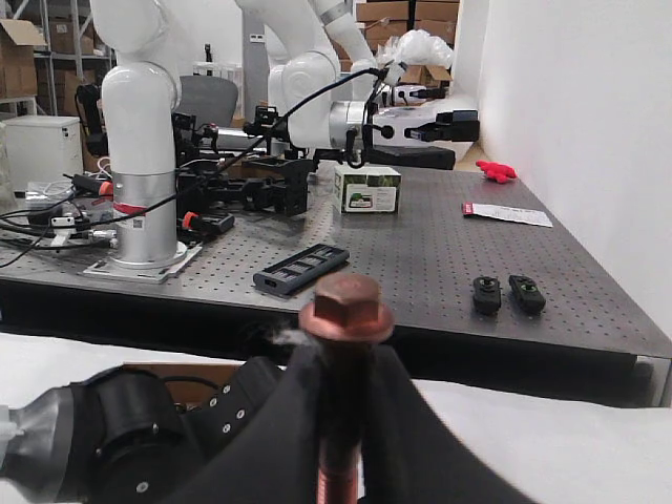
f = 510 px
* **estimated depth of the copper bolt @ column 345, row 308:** 0.093 m
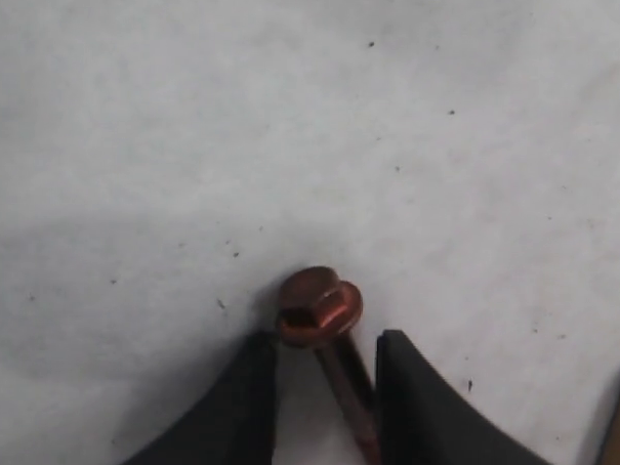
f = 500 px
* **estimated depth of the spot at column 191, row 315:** 0.097 m
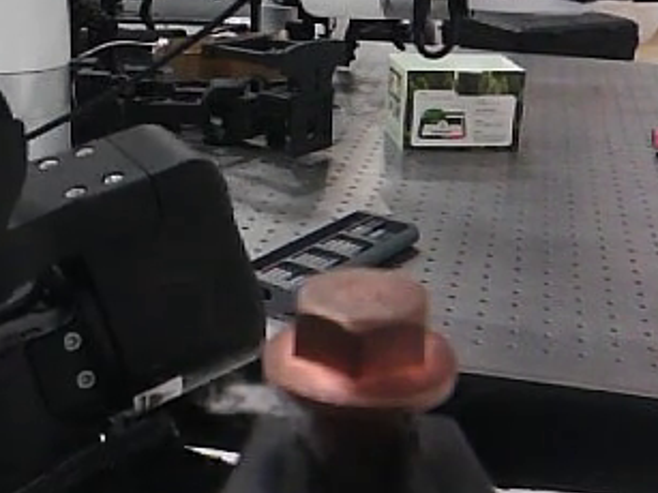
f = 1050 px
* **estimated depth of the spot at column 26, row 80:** 0.810 m
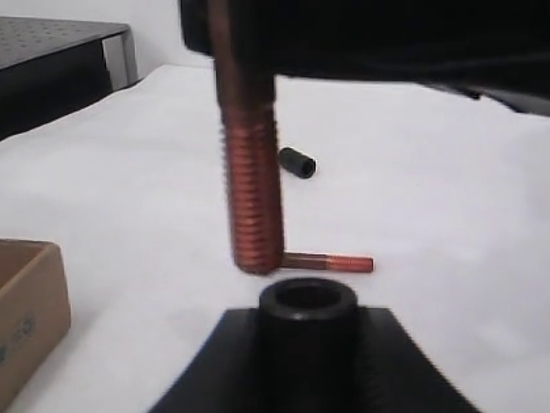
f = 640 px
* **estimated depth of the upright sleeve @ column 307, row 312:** 0.106 m
